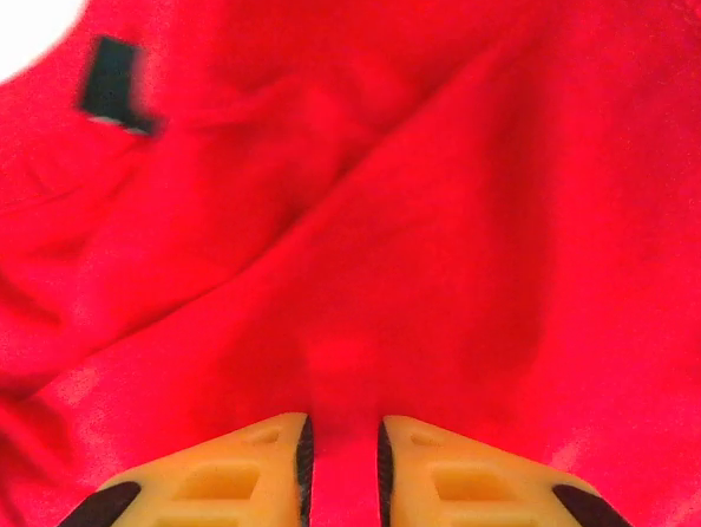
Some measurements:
From where the picture was taken, point [345, 63] is about 0.10 m away.
The distance from the camera to point [48, 326] is 0.10 m.
The distance of point [458, 157] from point [135, 265] is about 0.07 m.
The range from the camera to point [699, 476] is 0.11 m.
Point [662, 57] sits 0.09 m from the camera.
The camera's distance to point [135, 265] comes out to 0.10 m.
The camera's distance to point [458, 157] comes out to 0.10 m.
The direct distance between point [699, 476] and point [48, 326] works out to 0.15 m.
